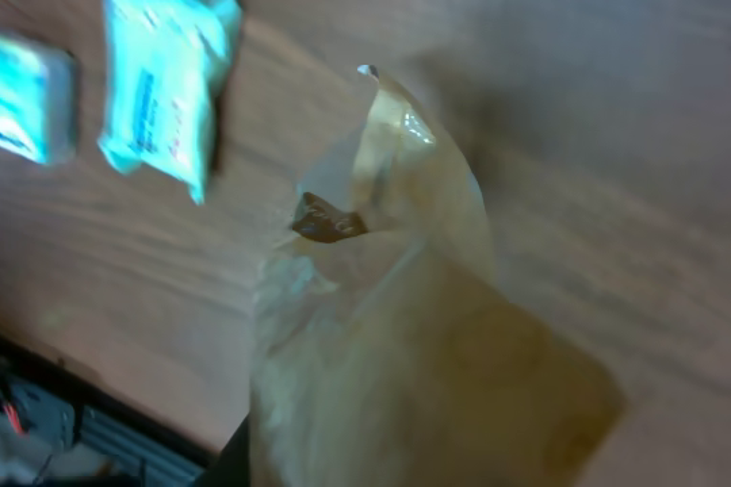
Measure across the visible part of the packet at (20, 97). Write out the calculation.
Physical size ≈ 7.7 cm
Opposite edges: (20, 37), (20, 154)
Size in pixels = 154 - 37 = 117 px
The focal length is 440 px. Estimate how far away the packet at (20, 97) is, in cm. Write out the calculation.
Depth = focal length × physical size / size in pixels = 440 × 7.7 / 117 = 29.0 cm
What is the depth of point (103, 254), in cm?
35.6
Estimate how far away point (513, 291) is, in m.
0.271
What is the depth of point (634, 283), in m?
0.249
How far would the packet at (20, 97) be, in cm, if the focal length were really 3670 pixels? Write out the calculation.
Depth = focal length × physical size / size in pixels = 3670 × 7.7 / 117 = 241.5 cm
